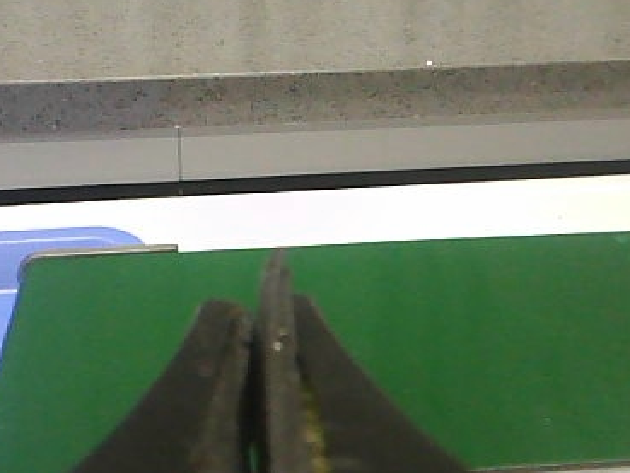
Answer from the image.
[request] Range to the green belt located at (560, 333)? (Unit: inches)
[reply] ~15.2 inches
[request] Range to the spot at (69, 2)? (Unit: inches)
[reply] ~27.0 inches
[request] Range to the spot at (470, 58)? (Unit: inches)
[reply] ~23.7 inches
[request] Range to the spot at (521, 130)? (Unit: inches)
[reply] ~24.7 inches
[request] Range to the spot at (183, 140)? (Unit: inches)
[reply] ~23.2 inches
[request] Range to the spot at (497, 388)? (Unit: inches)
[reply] ~14.0 inches
